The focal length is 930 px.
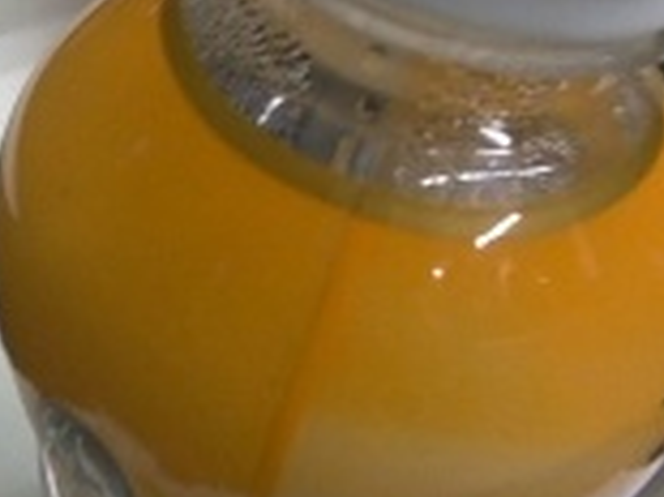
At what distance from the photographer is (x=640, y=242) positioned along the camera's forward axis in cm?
7.3

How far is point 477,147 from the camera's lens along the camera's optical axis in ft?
0.215

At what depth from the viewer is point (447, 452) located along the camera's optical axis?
0.215 feet

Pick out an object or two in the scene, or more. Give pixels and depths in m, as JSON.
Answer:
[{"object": "bottle", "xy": [366, 289], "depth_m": 0.063}]

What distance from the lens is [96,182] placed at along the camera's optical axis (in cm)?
6.7

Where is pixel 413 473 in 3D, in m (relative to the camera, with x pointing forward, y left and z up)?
(0.066, -0.005, -0.015)

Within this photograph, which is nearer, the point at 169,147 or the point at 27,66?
the point at 169,147

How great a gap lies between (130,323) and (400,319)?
19 millimetres

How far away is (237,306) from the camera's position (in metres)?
0.064

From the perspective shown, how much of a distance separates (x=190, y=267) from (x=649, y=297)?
0.112ft

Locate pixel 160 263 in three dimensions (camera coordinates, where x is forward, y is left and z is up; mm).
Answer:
(65, 12, -1)

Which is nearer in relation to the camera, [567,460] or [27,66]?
[567,460]

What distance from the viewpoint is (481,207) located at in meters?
0.066

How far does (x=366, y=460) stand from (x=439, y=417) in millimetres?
11

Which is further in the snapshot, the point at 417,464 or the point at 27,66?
the point at 27,66

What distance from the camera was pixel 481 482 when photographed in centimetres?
6.7

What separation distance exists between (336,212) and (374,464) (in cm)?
2.1

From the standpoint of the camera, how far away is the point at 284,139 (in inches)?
2.53
